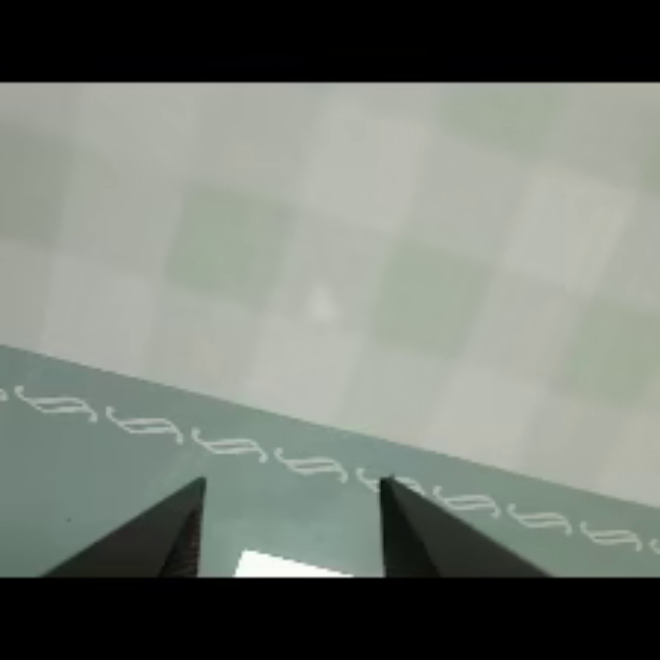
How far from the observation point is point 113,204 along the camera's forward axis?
24.7 cm

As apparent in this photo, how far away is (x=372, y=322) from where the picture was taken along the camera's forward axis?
0.268m

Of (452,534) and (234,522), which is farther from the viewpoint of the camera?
(234,522)

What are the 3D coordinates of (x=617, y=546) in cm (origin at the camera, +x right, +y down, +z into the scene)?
(15.2, 8.2, 31.2)

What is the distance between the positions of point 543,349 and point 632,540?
108 mm

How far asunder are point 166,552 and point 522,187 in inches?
7.45

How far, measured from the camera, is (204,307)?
0.262 m

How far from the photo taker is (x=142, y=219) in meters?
0.249

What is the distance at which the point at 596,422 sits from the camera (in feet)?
0.953

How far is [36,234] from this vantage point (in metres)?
0.249

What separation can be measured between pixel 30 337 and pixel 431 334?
0.158 meters

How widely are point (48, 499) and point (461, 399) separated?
0.585 feet

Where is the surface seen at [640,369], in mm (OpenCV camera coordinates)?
(148, 1, 283)

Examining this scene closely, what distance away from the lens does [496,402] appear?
28.4 cm

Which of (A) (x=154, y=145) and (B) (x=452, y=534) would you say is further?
(A) (x=154, y=145)

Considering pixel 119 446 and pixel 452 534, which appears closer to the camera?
pixel 452 534

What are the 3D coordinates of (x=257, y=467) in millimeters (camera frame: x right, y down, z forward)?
(-12, 42, 287)

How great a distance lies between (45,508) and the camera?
28.6 centimetres

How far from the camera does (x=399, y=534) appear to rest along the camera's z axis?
0.567 feet

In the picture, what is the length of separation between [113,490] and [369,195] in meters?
0.160
